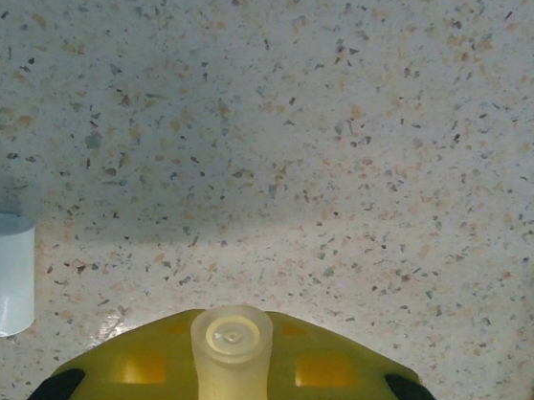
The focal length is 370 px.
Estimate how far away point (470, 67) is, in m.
0.114
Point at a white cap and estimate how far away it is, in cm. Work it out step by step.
Location: (3, 234)
Edge pixels: (2, 212), (2, 336)
Apparent size = 336 - 212 = 124 px
Actual size: about 3.4 cm
Distance from the camera = focal length * actual size / apparent size = 370 * 3.4 / 124 = 10.1 cm
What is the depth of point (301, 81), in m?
0.108
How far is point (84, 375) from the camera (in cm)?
6.1
